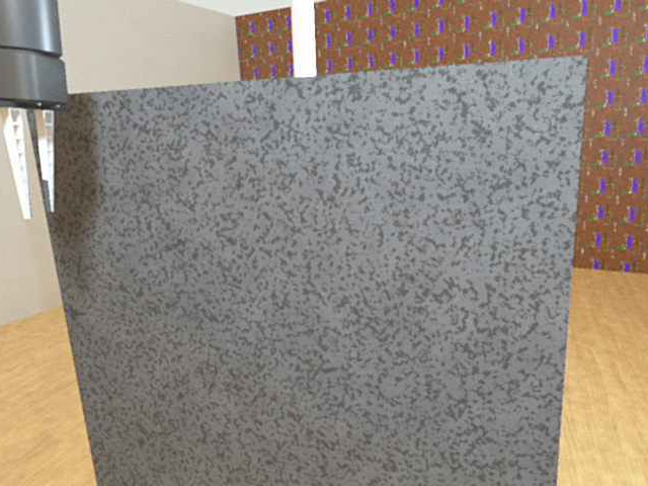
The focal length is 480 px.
From the lens, the surface at (408, 302) is about sixty-two centimetres away.
By my estimate, the surface at (124, 100) is seventy-one centimetres from the camera.
Subtracting the depth of the surface at (7, 8) from that of the surface at (31, 112) gives thirty centimetres.
Looking through the camera, the surface at (312, 87) is about sixty centimetres away.
The surface at (31, 112) and the surface at (312, 87) sit about forty-eight centimetres from each other.
Comparing the surface at (58, 416) and the surface at (30, 111), the smaller distance from the camera belongs to the surface at (30, 111).
From the surface at (124, 100) to the surface at (58, 416) it is two hundred fourteen centimetres.
